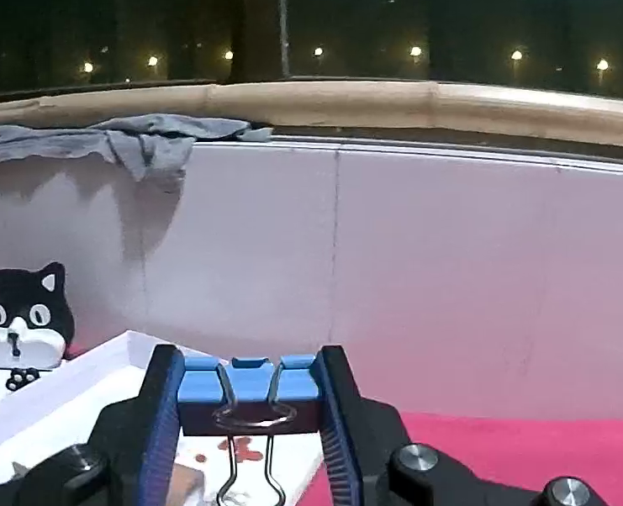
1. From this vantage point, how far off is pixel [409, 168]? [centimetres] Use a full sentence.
The distance from the camera to pixel [409, 168] is 43.2 cm.
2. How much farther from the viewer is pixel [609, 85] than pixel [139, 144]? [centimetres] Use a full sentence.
The depth gap between pixel [139, 144] and the farther pixel [609, 85] is 9.1 cm.
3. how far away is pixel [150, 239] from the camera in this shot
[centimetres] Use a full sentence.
Pixel [150, 239] appears at a camera distance of 49.9 cm.
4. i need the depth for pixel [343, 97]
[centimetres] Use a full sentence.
Looking through the camera, pixel [343, 97] is about 45.7 cm away.
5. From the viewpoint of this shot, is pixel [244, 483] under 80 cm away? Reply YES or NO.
YES
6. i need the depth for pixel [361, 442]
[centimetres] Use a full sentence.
The z-distance from the camera to pixel [361, 442] is 8.4 cm.
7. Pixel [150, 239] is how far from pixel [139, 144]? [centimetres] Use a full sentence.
The Euclidean distance from pixel [139, 144] to pixel [150, 239] measures 9.6 cm.
